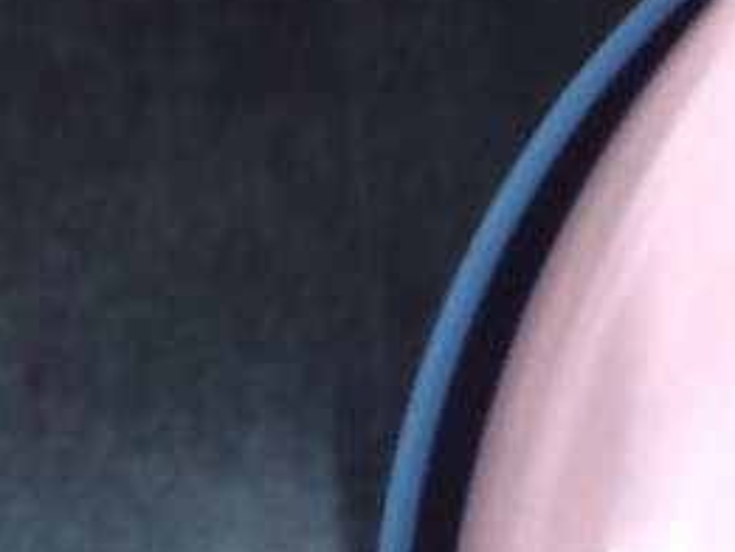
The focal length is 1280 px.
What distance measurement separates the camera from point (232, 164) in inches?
6.03

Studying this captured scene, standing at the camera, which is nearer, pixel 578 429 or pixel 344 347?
pixel 578 429

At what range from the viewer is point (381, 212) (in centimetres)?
15.8

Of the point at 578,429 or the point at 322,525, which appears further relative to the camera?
the point at 322,525

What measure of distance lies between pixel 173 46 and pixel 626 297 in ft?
0.194

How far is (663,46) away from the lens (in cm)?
15.6

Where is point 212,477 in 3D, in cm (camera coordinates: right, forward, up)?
(-1.9, 15.3, -2.4)

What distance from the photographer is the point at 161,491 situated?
0.497 feet

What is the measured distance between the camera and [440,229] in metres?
0.161

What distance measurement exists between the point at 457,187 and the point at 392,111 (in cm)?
1.2

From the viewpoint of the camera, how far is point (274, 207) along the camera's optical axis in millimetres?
155

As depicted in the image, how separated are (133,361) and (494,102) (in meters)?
0.055

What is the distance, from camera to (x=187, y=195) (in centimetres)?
15.2

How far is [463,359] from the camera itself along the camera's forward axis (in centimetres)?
14.4

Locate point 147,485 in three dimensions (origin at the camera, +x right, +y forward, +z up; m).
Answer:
(-0.026, 0.151, -0.025)

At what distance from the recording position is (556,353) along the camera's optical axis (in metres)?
0.108

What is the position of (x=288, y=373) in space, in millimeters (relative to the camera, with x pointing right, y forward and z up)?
(-10, 155, -12)

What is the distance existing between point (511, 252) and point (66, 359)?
52mm

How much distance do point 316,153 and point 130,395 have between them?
1.42 inches

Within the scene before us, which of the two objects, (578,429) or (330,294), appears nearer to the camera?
(578,429)

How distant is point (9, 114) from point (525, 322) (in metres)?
0.068
